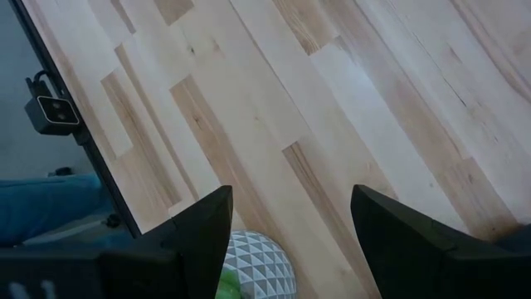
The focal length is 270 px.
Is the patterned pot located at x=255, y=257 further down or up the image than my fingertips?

In the image, the patterned pot located at x=255, y=257 appears further down.

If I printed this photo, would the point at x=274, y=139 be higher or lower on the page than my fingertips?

The point at x=274, y=139 is higher in the photo.

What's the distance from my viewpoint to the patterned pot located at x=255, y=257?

I'd estimate 26.3 cm.

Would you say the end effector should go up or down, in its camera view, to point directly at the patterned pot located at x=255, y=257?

Go down to aim at the patterned pot located at x=255, y=257.

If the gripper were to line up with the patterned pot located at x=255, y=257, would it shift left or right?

The patterned pot located at x=255, y=257? left.

